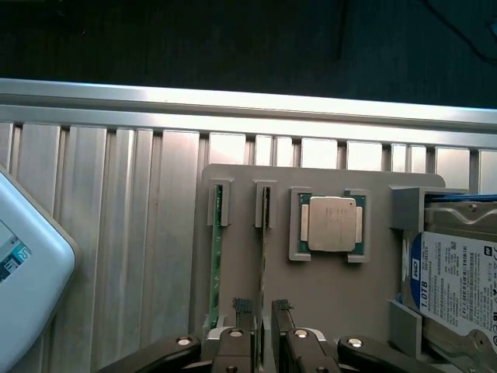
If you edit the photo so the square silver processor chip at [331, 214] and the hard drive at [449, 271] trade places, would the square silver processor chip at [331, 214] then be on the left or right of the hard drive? Right.
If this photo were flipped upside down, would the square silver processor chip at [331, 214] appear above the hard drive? No.
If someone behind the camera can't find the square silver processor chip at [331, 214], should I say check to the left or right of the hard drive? Left.
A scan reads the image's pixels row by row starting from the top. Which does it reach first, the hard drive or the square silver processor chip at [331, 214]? The square silver processor chip.
